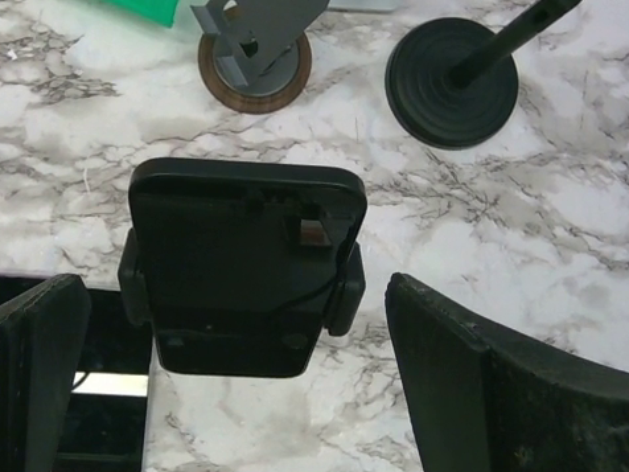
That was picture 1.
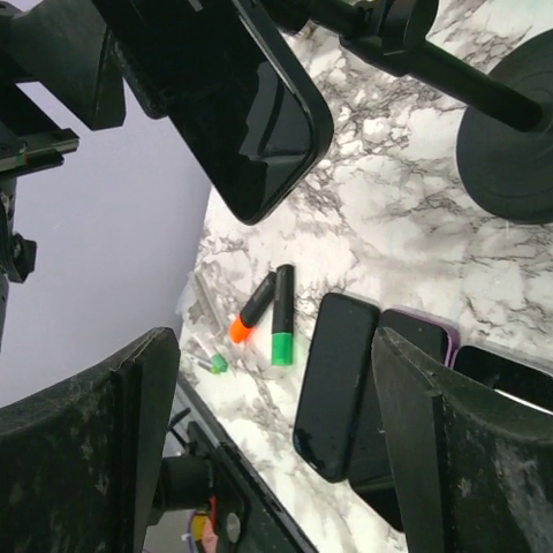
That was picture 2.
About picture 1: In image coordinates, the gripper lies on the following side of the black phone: right.
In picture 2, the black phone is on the right.
